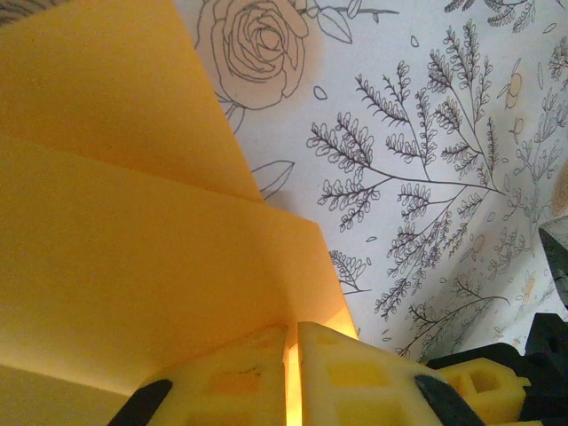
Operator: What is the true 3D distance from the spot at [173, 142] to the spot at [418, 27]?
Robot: around 79 mm
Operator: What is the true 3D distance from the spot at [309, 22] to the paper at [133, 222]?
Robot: around 59 mm
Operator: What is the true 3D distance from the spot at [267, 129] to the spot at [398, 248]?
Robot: around 70 mm
